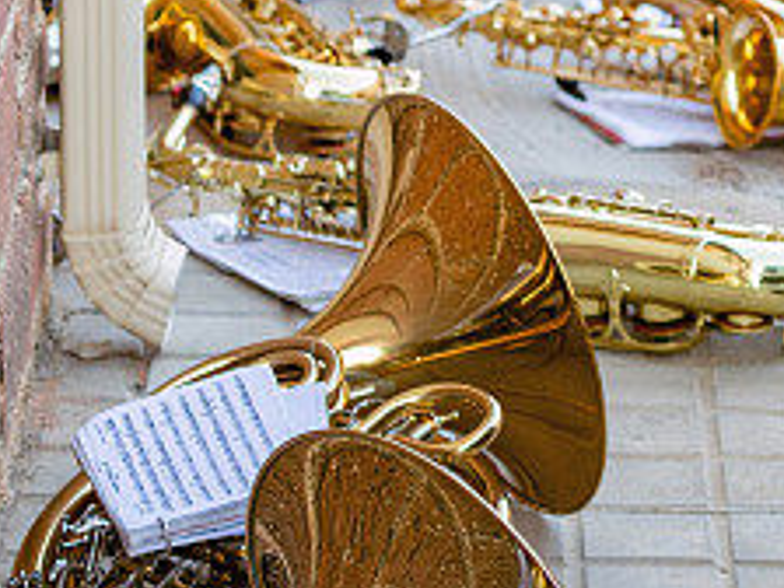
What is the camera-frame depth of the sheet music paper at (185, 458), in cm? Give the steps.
Edges: (79, 463), (328, 406)
Physical size across the view ≈ 21.7 cm
Size in pixels = √((328 − 79)² + (463 − 406)²) = 255 px
Focal length ≈ 3520 px
Depth = focal length × physical size ÷ size in pixels = 3520 × 21.7 ÷ 255 = 299.5 cm
